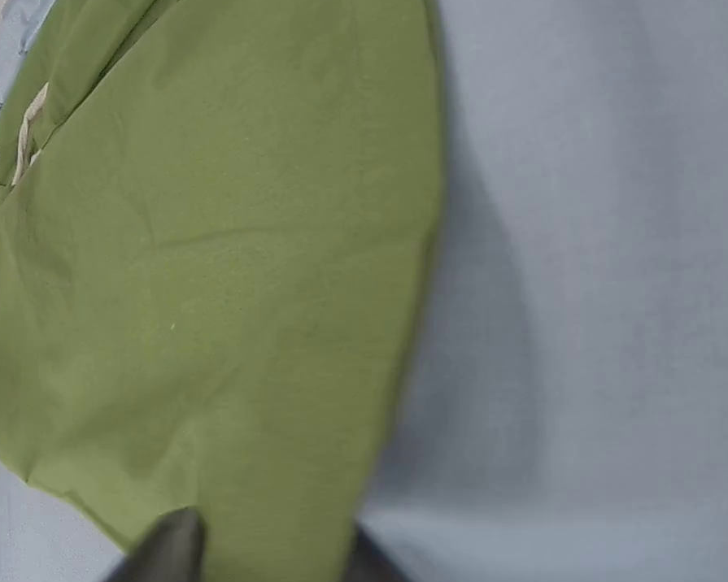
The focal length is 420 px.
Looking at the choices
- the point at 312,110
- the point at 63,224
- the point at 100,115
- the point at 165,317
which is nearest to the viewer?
the point at 312,110

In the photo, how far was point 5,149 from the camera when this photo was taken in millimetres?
304

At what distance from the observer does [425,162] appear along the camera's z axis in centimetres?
9.2

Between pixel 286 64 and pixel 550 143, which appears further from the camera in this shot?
pixel 286 64

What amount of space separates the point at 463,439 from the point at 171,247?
116mm

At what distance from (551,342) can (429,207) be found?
0.04 m

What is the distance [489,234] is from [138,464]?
0.12 m

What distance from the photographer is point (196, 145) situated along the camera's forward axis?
0.14m

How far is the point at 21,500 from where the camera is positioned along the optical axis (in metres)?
0.22

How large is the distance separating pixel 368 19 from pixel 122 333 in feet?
0.47

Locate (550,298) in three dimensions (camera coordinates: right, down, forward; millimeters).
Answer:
(34, 1, 76)

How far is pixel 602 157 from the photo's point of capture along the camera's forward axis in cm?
7.4

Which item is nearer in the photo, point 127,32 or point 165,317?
point 165,317

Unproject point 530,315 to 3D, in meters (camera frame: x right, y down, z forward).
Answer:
(0.031, 0.004, 0.078)

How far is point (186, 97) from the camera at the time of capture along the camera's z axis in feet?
0.47

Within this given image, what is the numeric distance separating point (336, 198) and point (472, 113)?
0.04 meters

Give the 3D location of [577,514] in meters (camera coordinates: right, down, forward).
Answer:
(0.039, 0.037, 0.067)

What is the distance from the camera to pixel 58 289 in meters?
0.20

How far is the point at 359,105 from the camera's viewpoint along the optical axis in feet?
0.34

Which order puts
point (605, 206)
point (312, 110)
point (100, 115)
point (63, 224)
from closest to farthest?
point (605, 206) → point (312, 110) → point (100, 115) → point (63, 224)

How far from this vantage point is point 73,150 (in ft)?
0.60

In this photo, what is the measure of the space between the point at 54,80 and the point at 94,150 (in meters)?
0.10

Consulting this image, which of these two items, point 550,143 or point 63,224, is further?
point 63,224
